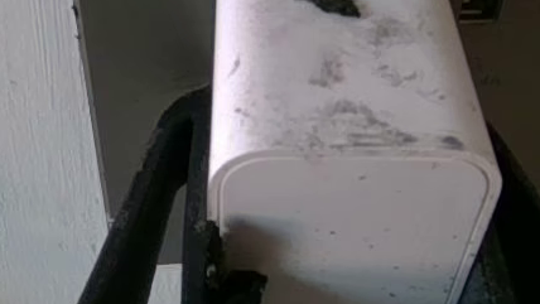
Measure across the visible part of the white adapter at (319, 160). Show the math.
Actual size ≈ 3.0 cm
Opposite edges: (210, 156), (496, 167)
Size in pixels = √((496 − 210)² + (167 − 156)²) = 286 px
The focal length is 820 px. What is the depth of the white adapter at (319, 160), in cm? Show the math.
Distance = focal length × actual size / size in pixels = 820 × 3.0 / 286 = 8.6 cm
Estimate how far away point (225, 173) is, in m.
0.086
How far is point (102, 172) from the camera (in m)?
0.144
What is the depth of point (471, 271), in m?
0.095
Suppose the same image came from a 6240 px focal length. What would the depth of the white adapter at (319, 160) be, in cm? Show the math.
Distance = focal length × actual size / size in pixels = 6240 × 3.0 / 286 = 65.5 cm
